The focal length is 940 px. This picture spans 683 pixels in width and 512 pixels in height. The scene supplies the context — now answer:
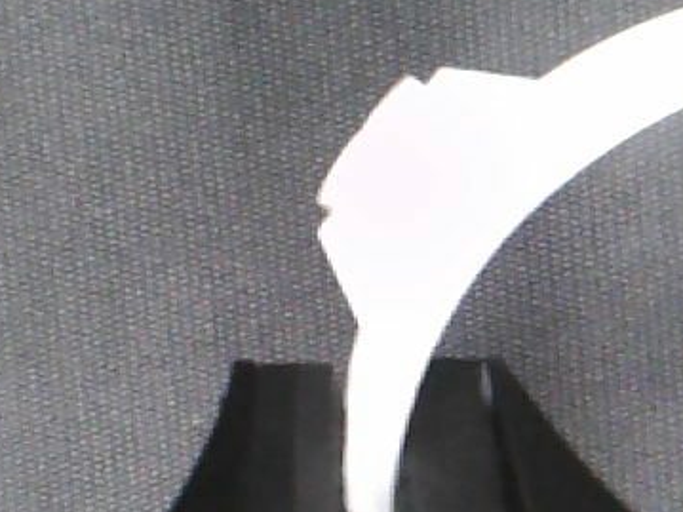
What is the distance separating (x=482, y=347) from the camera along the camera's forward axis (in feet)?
0.677

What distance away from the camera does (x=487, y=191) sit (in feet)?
0.404

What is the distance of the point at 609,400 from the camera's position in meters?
0.205

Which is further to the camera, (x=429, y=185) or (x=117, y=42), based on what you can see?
(x=117, y=42)

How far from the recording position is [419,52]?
19.9 centimetres

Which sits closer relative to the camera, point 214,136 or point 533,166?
point 533,166

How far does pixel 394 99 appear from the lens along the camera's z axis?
15.2 centimetres

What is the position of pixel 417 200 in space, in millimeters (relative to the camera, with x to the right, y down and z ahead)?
(11, -8, 130)

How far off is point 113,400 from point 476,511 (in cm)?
13.7

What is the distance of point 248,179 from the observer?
206mm

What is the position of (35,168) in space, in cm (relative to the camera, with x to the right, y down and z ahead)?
(-6.8, -2.0, 21.0)

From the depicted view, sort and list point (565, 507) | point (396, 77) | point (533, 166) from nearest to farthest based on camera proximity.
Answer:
point (565, 507)
point (533, 166)
point (396, 77)

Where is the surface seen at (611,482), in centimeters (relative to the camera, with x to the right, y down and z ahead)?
(5.8, 4.9, 20.8)

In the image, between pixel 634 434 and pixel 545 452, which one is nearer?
pixel 545 452

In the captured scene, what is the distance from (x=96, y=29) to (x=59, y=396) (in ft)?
0.270

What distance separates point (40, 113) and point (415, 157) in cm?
11.0

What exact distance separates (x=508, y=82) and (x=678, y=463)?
0.110m

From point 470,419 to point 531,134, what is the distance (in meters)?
0.041

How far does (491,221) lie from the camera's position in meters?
0.126

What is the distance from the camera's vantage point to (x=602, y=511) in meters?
0.087

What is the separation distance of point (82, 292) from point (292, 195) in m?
0.052

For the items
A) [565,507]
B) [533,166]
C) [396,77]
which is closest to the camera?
[565,507]

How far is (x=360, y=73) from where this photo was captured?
201mm
